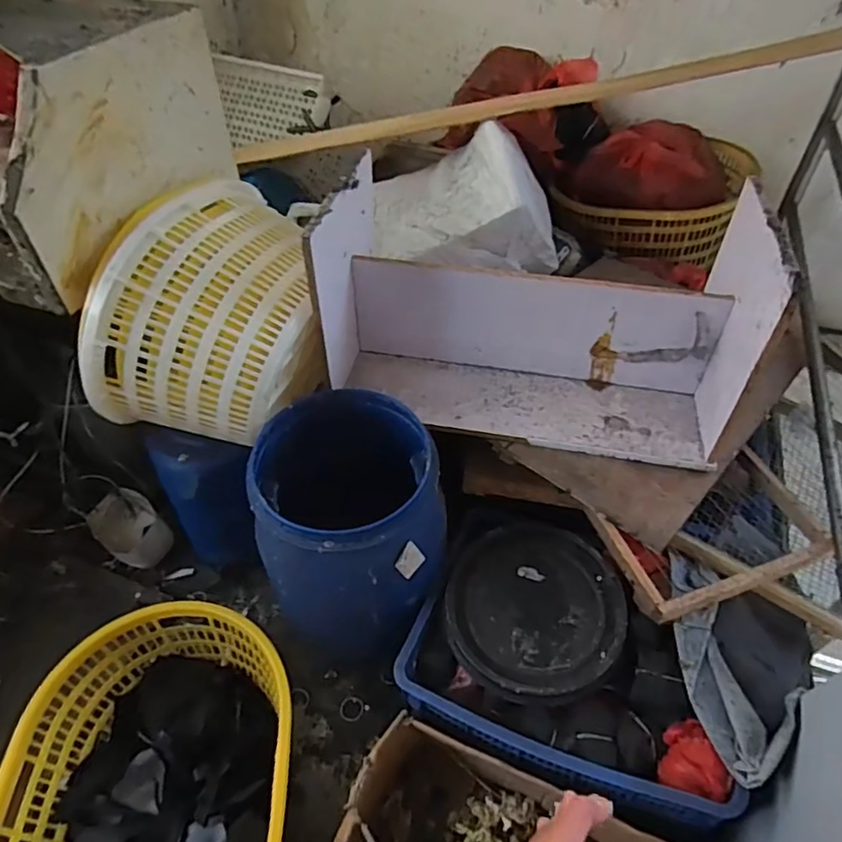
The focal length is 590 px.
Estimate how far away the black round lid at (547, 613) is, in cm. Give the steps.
Endpoints: (442, 613), (628, 614)
Physical span ~ 35.6 cm
Span in the image = sqrt((628 - 442)**2 + (614 - 613)**2) = 186 px
Distance = focal length * physical span / span in the image = 590 * 35.6 / 186 = 112.9 cm
